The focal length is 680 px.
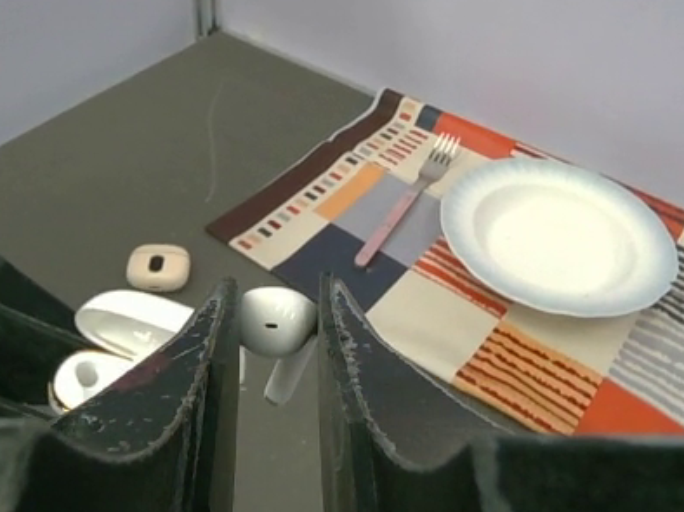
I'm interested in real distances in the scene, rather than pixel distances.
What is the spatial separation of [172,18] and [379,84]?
0.304 meters

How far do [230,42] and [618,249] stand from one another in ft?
1.856

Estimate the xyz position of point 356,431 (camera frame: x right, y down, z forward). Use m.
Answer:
(0.002, 0.019, 0.077)

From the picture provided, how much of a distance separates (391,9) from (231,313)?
72.7cm

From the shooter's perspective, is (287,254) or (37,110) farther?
(37,110)

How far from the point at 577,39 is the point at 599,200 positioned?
165 mm

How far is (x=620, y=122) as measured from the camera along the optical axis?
707 millimetres

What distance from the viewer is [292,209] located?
67.5cm

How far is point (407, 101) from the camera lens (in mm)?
809

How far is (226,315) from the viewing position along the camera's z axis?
0.396 feet

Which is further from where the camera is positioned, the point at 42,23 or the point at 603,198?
the point at 42,23

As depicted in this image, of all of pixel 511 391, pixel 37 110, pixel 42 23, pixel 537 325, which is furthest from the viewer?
pixel 37 110

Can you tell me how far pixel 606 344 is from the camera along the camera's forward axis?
586 mm

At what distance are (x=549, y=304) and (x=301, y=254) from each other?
21.9 centimetres

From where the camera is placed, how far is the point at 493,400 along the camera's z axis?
533 mm

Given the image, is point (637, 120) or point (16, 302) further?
point (637, 120)

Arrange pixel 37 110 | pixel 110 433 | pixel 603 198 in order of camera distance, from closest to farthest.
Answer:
1. pixel 110 433
2. pixel 603 198
3. pixel 37 110

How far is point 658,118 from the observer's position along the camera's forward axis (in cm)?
68.2

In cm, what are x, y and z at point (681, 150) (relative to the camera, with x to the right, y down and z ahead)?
(33.7, -10.6, 68.9)

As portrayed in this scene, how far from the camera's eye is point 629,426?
0.532 metres

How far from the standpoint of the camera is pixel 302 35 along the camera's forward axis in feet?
2.883

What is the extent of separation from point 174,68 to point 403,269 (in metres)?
0.431

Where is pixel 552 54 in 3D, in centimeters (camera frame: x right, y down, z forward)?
(21.9, -21.0, 70.5)
